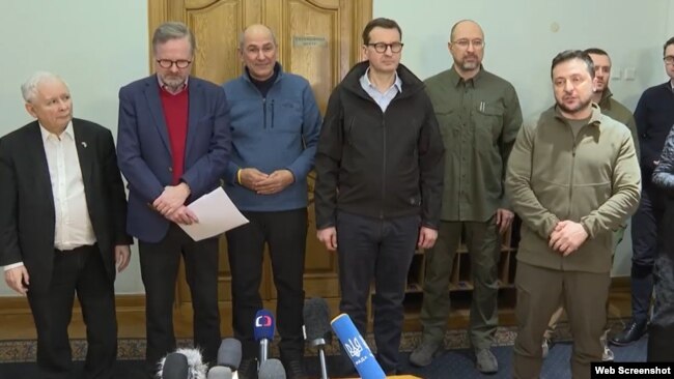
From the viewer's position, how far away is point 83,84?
3.43 metres

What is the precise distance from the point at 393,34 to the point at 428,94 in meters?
0.54

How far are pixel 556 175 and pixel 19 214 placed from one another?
2.11m

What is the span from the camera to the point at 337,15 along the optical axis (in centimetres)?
360

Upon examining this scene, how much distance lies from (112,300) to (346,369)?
107cm

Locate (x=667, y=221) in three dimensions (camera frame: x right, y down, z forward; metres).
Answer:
(1.25, 0.12, 2.29)

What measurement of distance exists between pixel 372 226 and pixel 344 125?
43cm

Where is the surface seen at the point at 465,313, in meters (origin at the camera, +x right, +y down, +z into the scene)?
(0.76, 0.73, 3.58)

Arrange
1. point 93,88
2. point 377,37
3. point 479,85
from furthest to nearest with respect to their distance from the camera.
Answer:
point 93,88
point 479,85
point 377,37

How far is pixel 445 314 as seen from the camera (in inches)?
121

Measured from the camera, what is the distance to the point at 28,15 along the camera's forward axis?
3324 millimetres

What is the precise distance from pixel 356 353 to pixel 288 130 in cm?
143

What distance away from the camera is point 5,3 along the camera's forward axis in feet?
10.8

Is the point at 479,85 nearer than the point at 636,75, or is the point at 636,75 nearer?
the point at 479,85

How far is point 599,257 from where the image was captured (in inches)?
91.4

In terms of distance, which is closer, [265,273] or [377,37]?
[377,37]

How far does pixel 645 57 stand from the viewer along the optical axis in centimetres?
388

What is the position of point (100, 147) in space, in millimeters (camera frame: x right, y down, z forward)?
(-987, -175, 2518)

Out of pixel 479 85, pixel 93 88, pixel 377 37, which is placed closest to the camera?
pixel 377 37

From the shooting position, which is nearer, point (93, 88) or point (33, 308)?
point (33, 308)

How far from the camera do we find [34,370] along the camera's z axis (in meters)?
2.95

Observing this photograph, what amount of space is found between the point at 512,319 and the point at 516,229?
0.53 meters

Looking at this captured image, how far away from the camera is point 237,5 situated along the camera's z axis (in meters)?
3.51
